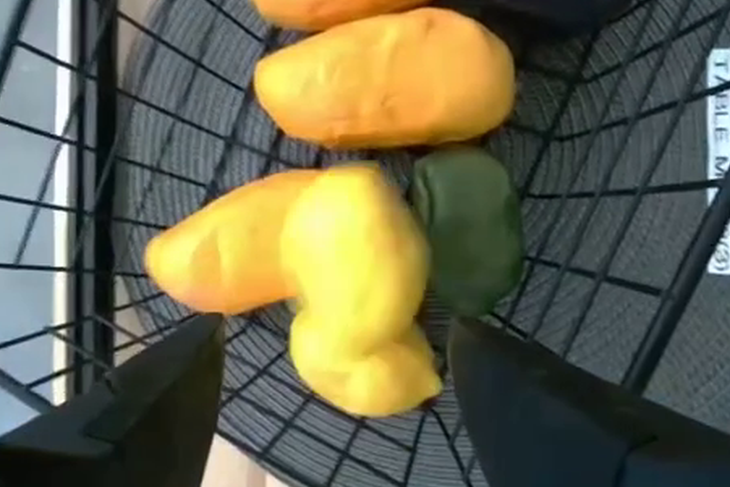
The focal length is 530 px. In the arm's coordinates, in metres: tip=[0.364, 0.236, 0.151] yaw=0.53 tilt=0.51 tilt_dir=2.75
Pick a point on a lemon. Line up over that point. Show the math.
Lemon: pixel (355, 283)
Going straight down, the gripper lands at: (402, 314)
Error right in the picture ≈ -0.016 m
Error up in the picture ≈ 0.010 m
Picture right, in the arm's axes = (cos(yaw), sin(yaw)) = (cos(0.53), sin(0.53)) = (0.863, 0.506)
Picture up, in the arm's axes = (-sin(yaw), cos(yaw)) = (-0.506, 0.863)
Move = error right × picture right + error up × picture up = -0.016 × (0.863, 0.506) + 0.010 × (-0.506, 0.863) = (-0.019, 0.001) m
Goal = tip + move = (0.364, 0.236) + (-0.019, 0.001) = (0.345, 0.237) m
Length of the move = √((-0.019)² + 0.001²) = 0.019 m
Lined up before the move (within 0.02 m)? 0.019 < 0.02, so yes
